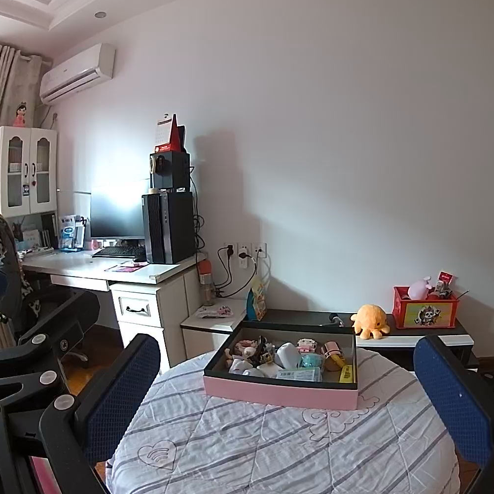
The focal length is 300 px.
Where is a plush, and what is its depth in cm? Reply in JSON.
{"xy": [370, 319], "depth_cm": 139.2}
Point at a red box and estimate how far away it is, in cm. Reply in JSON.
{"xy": [431, 313], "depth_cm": 141.2}
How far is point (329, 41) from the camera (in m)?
1.475
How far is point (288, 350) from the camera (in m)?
0.603
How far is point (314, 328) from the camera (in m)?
0.716
